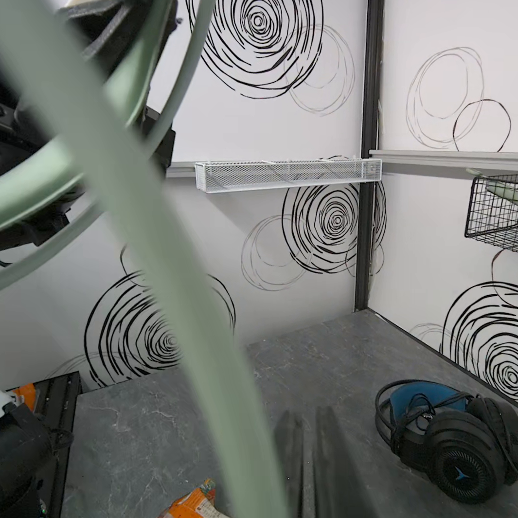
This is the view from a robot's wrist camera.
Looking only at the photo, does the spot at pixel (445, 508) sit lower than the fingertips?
yes
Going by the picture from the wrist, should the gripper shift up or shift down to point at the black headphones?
down
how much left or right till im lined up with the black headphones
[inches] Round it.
right: 8
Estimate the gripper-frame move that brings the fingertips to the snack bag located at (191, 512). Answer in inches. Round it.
left: 5 / down: 13 / forward: 5
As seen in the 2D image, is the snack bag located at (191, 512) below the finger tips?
yes
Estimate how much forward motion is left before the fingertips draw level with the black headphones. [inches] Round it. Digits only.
7
